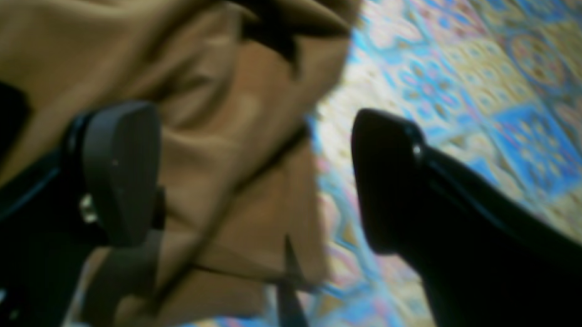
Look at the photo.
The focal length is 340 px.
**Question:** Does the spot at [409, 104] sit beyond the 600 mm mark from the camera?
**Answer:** no

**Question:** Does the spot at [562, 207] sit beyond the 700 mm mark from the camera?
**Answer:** no

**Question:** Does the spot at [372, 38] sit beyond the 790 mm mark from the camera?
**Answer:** no

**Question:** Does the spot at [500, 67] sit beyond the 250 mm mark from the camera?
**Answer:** yes

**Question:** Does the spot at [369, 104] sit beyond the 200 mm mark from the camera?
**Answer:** yes

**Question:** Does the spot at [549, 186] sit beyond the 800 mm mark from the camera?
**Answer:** no

